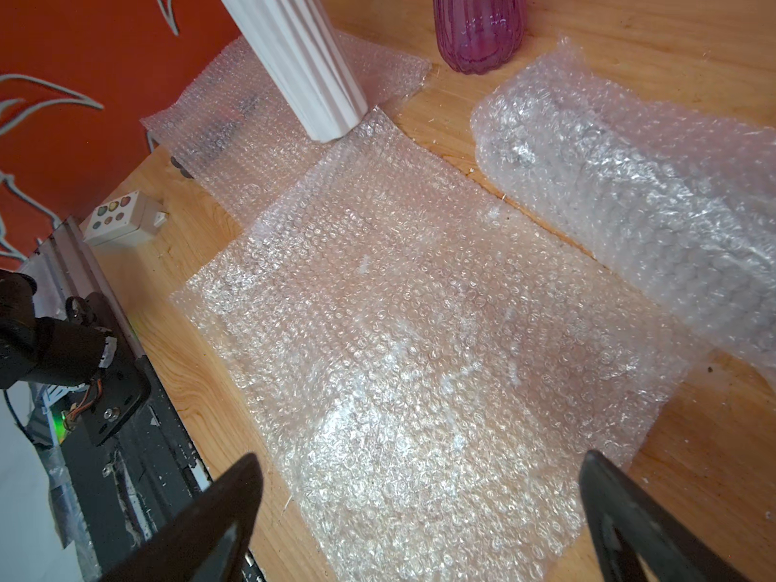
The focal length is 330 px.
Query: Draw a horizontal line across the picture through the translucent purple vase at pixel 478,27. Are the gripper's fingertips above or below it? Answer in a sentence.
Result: The gripper's fingertips appear below the translucent purple vase at pixel 478,27 in the picture.
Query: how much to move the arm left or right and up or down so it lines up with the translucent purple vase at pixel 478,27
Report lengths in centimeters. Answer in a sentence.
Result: Correction is 6.1 cm right and 16.7 cm up.
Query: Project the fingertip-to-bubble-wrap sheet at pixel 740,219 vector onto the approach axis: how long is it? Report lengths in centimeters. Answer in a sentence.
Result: The bubble-wrap sheet at pixel 740,219 is 10.0 cm ahead.
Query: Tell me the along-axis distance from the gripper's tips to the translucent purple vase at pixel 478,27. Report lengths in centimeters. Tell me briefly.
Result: Roughly 39.8 cm.
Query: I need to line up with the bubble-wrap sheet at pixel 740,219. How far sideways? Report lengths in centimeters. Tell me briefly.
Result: 16.0 cm right or so.
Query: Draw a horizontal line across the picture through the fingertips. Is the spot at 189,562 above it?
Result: No.
